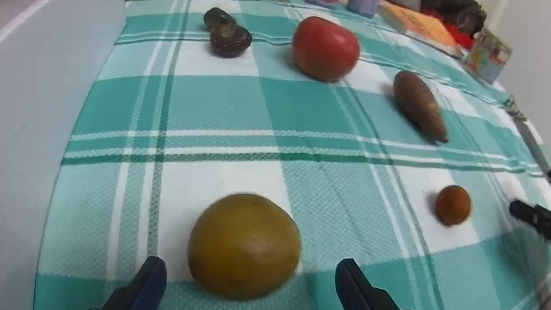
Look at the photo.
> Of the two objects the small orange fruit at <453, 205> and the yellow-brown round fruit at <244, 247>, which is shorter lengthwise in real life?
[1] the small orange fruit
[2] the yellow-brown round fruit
[1] the small orange fruit
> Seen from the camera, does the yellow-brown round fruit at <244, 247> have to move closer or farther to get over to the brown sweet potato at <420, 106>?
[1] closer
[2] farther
[2] farther
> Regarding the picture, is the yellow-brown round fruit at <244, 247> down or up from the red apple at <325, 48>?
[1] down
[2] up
[1] down
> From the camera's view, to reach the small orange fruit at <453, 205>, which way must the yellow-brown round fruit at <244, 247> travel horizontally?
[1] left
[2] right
[2] right
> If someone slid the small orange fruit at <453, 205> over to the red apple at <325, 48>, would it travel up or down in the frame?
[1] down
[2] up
[2] up
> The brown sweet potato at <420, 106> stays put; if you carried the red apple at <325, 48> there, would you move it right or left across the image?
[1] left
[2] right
[2] right
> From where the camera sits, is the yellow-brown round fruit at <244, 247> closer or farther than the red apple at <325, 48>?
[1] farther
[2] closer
[2] closer
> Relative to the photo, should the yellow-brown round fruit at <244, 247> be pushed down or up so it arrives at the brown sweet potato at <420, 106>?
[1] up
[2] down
[1] up
